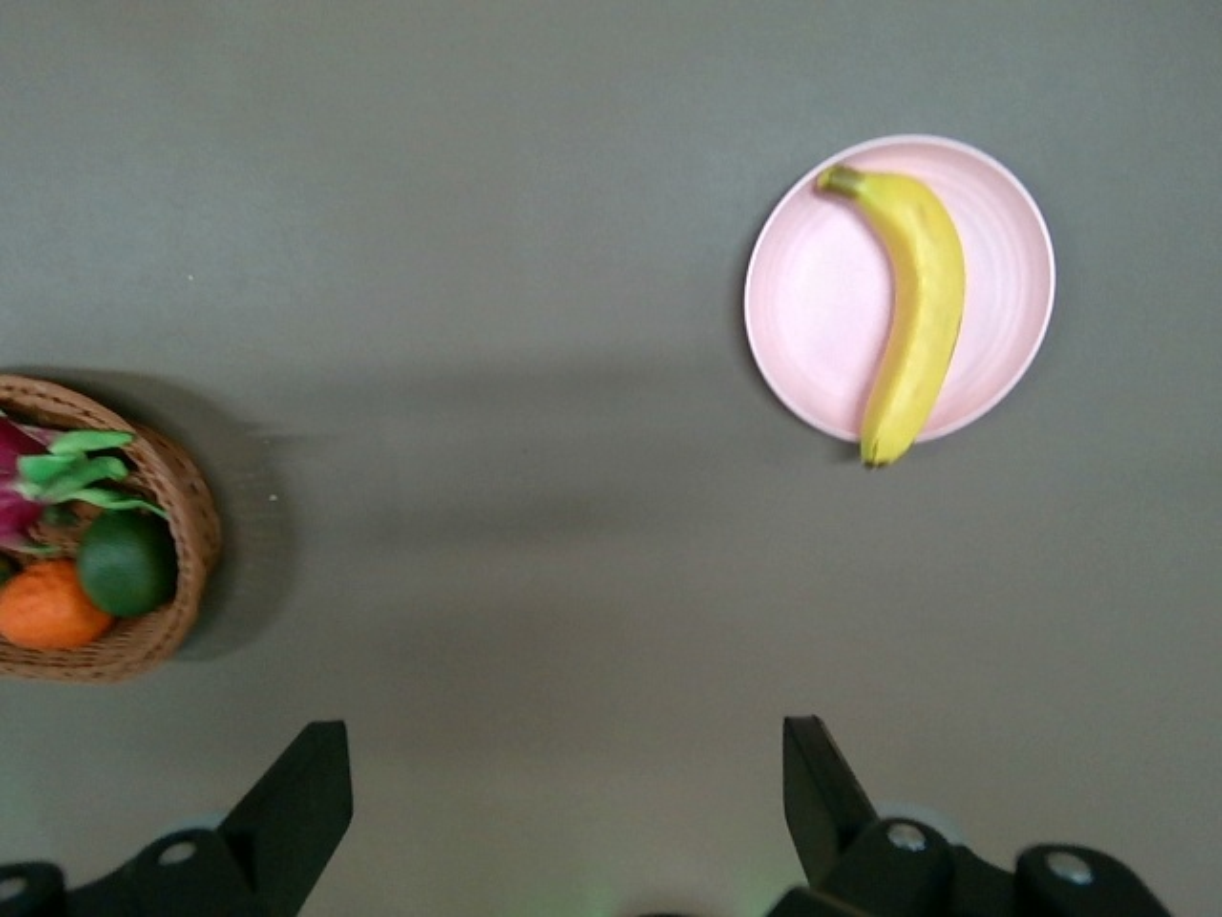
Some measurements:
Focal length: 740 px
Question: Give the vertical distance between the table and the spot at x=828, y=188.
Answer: approximately 2.2 cm

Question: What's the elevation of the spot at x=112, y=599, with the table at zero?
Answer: approximately 7.9 cm

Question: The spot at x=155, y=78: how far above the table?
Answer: approximately 0.0 cm

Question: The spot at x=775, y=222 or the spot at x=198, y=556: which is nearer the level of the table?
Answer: the spot at x=775, y=222

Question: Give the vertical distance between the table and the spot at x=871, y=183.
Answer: approximately 3.3 cm

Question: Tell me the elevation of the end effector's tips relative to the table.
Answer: approximately 38.9 cm

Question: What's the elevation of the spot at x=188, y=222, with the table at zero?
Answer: approximately 0.0 cm

